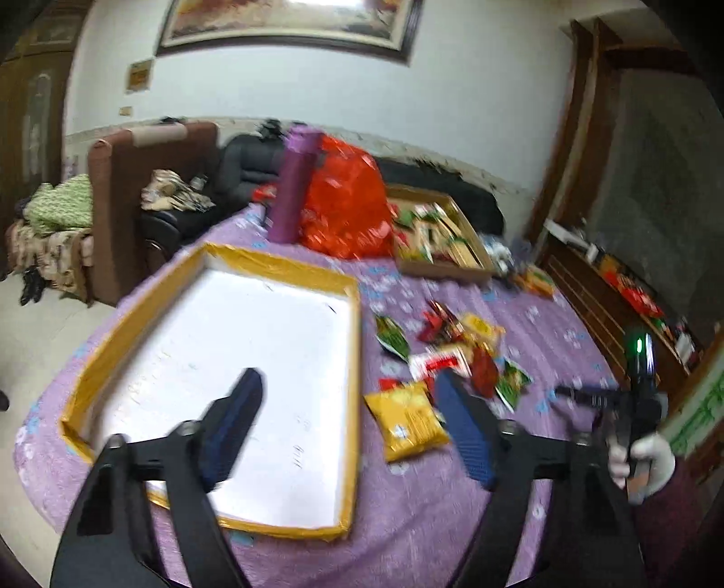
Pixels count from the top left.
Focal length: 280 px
Input: From where the camera stands, is the red plastic bag at (349,204) or point (321,301) closer? Reply in plain English.
Output: Point (321,301) sits closer.
Input: If I'm looking through this camera, how far away is the yellow packet at (404,419)? Round it. Reply in plain English.
Output: Estimated at 23 cm.
Input: Can you tell how far point (349,395) is from the camera? Round it. Reply in plain English.
Output: Its depth is about 25 cm.
Input: Figure out whether point (147,225) or point (352,136) is nearer the camera. Reply in plain English.
Output: That's point (147,225).
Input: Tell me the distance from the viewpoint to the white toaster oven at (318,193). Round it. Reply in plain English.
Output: I'd need a view that shows the white toaster oven, and this one doesn't.
Input: farther from camera: the purple flask or point (390,199)? Reply in plain English.
Output: Point (390,199) is more distant.
Input: Relative to the camera, is point (209,436) farther off than the armchair at (136,190)? True or false?
Output: False.
